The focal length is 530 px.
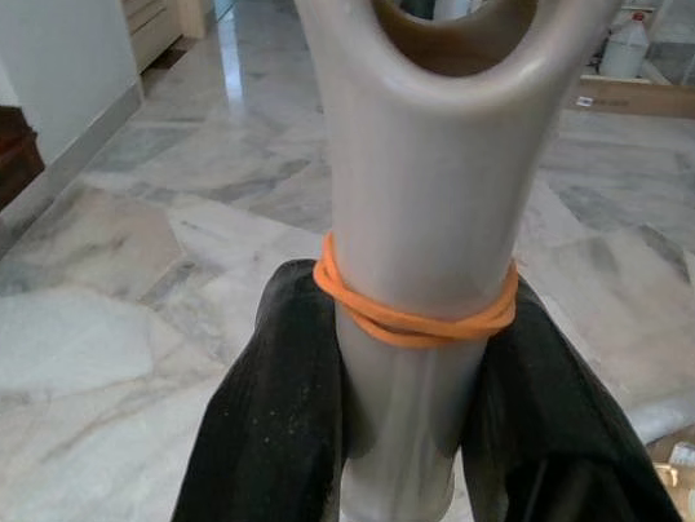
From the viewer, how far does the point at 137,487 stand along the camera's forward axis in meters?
0.845

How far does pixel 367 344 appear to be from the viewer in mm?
66

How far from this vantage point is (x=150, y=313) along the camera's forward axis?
111.2cm

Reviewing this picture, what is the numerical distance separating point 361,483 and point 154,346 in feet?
3.427

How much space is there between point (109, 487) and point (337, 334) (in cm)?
92.5

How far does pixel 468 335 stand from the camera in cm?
6.4

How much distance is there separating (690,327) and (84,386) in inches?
48.62

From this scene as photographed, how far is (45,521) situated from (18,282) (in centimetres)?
57.3

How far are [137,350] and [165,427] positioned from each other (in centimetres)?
18.9

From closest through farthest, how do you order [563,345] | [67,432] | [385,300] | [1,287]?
[385,300] → [563,345] → [67,432] → [1,287]

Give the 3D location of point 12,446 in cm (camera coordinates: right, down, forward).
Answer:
(-55.9, 30.9, 89.3)

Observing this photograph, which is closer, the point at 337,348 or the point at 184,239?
the point at 337,348

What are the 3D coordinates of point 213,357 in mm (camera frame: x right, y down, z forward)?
(-259, 187, 1031)

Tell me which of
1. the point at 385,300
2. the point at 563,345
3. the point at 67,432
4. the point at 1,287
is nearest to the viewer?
the point at 385,300

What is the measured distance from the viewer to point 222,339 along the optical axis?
106.4 centimetres

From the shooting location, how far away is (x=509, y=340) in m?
0.079

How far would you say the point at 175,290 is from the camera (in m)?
1.167

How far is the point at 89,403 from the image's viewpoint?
0.952 meters

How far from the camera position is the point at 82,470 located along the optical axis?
86.5 centimetres

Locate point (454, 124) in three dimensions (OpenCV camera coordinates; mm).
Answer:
(14, -18, 68)

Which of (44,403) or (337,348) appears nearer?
(337,348)

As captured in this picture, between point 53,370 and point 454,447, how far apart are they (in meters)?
1.090

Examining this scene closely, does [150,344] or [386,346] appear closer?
[386,346]
